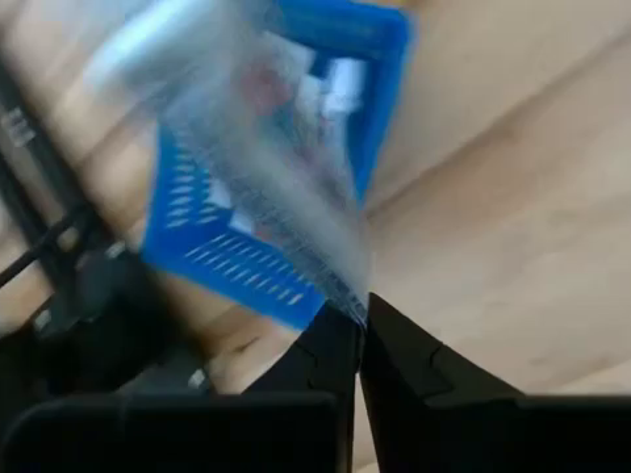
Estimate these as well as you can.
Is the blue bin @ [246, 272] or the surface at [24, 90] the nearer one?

the blue bin @ [246, 272]

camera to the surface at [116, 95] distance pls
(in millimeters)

around 306 mm

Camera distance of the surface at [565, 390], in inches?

around 8.9 in

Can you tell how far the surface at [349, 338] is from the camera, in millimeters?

around 79 mm

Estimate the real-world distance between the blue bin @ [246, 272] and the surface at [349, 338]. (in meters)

around 0.173 m

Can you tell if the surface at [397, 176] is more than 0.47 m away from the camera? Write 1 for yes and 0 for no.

0

